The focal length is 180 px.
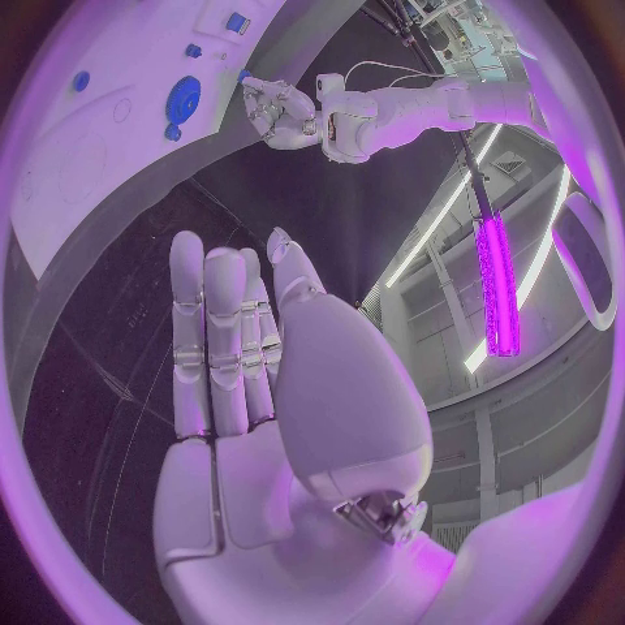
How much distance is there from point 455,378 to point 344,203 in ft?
7.802

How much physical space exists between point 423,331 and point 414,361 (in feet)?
1.396

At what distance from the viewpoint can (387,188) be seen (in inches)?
39.92

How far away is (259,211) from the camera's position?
1004 mm

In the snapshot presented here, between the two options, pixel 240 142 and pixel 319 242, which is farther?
pixel 319 242

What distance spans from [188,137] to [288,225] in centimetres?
88.6

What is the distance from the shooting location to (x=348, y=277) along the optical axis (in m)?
1.374

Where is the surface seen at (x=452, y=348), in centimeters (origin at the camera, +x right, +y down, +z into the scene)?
(212.9, 42.4, 203.1)

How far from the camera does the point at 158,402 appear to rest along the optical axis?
1.678 feet

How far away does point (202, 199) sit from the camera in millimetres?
881

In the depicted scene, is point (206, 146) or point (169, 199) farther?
point (169, 199)

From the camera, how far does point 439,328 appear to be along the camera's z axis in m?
2.285

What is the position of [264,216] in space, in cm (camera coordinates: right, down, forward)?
(-26.3, -48.1, 103.0)

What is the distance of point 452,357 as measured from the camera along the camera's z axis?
199.3cm

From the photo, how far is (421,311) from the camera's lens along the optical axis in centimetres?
257.5

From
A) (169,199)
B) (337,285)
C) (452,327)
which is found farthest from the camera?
(452,327)

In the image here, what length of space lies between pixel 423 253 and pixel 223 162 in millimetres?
3193

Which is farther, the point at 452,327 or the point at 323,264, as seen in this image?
the point at 452,327

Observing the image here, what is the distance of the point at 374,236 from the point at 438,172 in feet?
2.279

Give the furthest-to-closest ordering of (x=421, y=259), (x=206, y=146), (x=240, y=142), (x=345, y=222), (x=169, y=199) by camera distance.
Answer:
(x=421, y=259), (x=345, y=222), (x=169, y=199), (x=240, y=142), (x=206, y=146)

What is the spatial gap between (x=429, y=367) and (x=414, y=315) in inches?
29.87

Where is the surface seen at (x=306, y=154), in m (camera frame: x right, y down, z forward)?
(-0.001, -0.728, 0.860)

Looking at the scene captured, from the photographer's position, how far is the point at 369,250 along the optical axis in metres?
1.266
